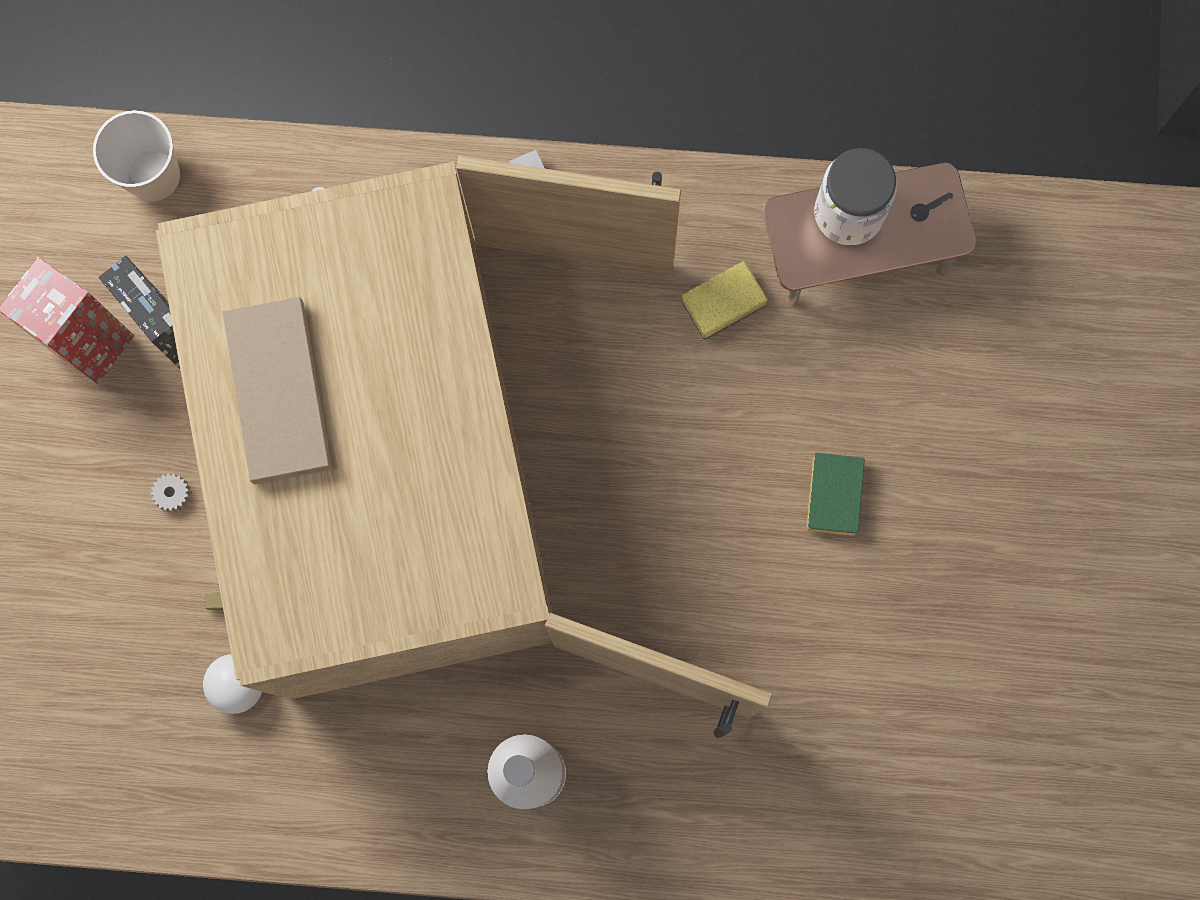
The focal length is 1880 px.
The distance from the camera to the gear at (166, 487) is 2.17 meters.
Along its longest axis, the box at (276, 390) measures 0.18 meters.
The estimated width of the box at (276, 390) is 0.08 meters.
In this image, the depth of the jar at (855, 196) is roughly 2.02 meters.
